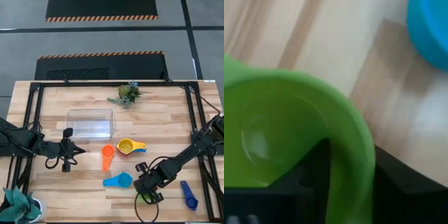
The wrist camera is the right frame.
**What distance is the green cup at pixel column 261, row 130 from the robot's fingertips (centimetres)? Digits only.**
4.5

